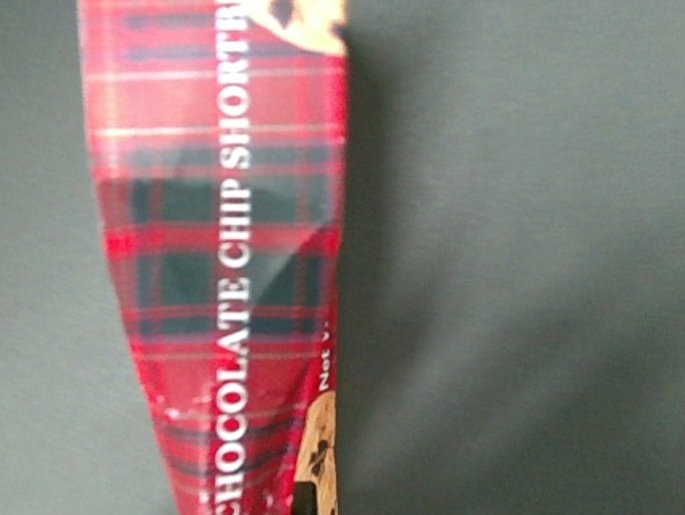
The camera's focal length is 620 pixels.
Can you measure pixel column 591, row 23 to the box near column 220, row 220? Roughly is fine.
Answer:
~0.14 metres
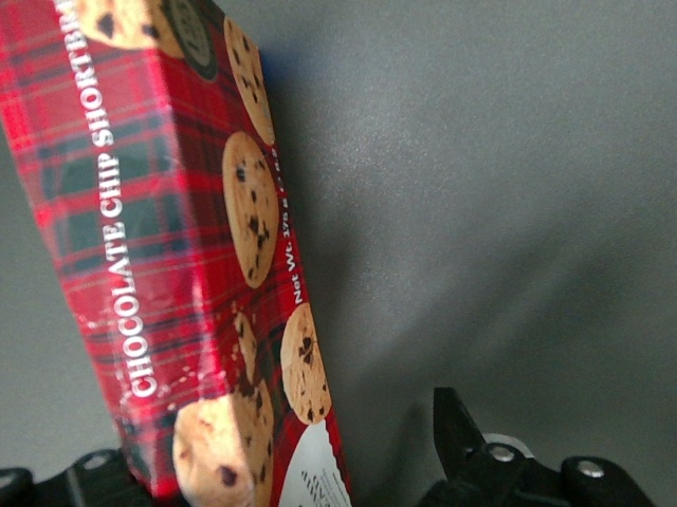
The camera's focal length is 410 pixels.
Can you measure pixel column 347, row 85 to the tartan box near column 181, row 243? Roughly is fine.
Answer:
~0.10 metres
